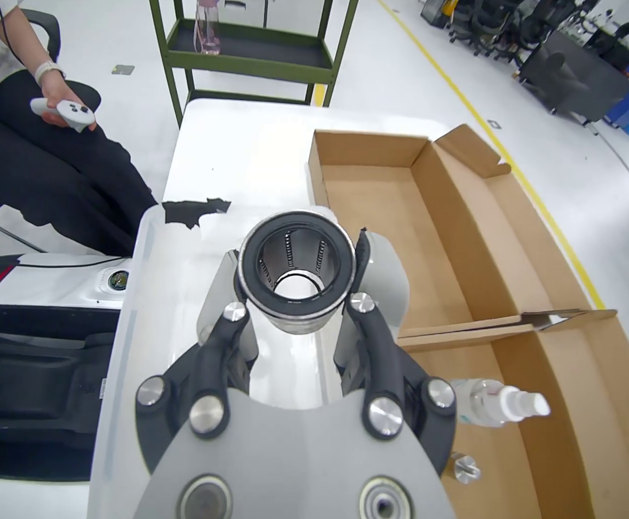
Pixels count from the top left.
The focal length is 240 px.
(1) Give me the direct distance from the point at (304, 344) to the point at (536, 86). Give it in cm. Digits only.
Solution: 375.6
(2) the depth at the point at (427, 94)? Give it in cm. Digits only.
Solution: 186.9
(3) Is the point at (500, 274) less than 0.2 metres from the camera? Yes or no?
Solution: No
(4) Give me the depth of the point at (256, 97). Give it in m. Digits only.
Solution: 1.171
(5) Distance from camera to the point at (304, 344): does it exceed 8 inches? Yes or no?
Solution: Yes
